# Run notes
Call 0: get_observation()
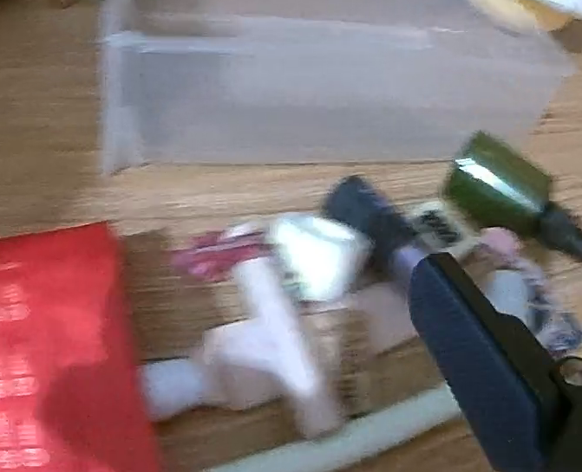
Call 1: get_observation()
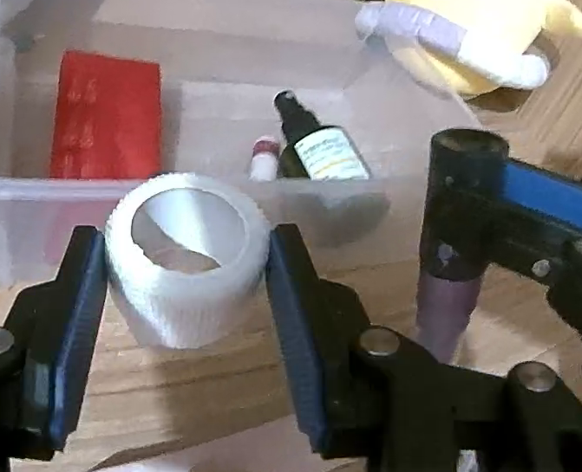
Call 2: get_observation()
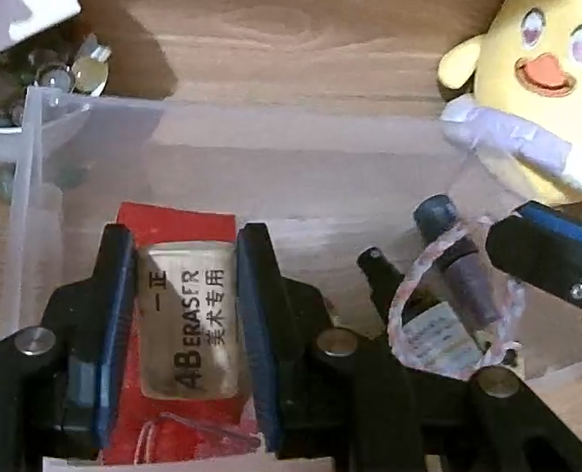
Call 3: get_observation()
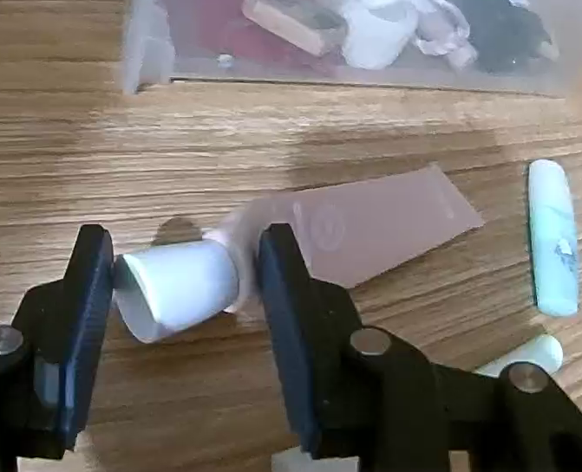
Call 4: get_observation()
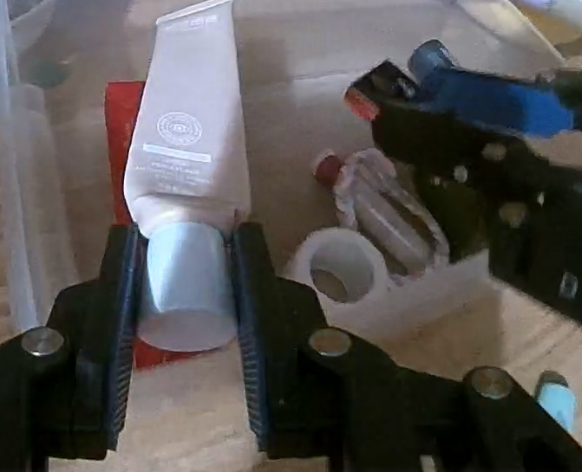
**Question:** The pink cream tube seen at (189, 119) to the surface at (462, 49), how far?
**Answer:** About 0.217 m.

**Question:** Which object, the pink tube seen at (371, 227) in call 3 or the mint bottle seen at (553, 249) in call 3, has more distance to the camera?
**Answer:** The mint bottle.

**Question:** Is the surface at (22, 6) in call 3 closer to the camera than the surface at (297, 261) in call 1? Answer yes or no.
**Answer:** No.

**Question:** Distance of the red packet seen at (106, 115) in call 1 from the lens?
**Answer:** About 0.253 m.

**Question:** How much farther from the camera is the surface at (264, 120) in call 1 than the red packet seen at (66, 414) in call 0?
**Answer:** 0.190 m.

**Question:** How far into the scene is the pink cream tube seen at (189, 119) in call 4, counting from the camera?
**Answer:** About 0.143 m.

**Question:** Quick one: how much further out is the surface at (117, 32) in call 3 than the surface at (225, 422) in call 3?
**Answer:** About 0.056 m.

